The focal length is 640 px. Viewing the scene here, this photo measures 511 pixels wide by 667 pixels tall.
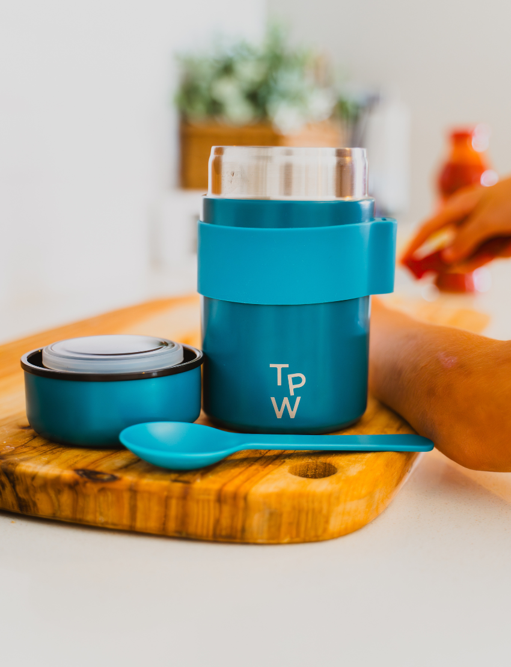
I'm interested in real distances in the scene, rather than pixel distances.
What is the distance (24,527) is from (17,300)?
0.78m

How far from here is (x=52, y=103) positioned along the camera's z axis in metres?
1.10

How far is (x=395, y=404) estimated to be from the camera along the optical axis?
467 mm

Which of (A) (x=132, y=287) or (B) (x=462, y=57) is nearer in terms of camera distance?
(A) (x=132, y=287)

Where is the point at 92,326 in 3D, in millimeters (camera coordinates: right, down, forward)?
(-190, -8, 754)

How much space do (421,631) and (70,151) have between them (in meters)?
1.09

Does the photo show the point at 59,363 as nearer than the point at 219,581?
No

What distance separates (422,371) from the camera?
43 cm

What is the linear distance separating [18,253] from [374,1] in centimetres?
194

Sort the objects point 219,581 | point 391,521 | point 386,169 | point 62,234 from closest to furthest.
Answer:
point 219,581 → point 391,521 → point 62,234 → point 386,169

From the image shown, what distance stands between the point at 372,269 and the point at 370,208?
4 cm

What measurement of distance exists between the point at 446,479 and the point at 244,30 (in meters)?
2.05

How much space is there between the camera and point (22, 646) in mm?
254

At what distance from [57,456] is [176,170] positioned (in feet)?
4.53

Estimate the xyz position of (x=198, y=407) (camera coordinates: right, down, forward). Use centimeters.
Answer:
(-4, 5, 42)

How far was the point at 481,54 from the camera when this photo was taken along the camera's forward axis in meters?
2.32

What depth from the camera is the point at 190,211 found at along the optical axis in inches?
60.3

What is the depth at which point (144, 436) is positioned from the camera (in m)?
0.36

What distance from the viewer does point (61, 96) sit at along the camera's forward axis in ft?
3.68

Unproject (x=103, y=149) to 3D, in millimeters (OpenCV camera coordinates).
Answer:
(-302, -366, 1281)

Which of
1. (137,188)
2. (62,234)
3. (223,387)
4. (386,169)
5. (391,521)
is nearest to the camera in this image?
(391,521)

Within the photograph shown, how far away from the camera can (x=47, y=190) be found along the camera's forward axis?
3.67ft

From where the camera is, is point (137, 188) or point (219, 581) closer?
point (219, 581)
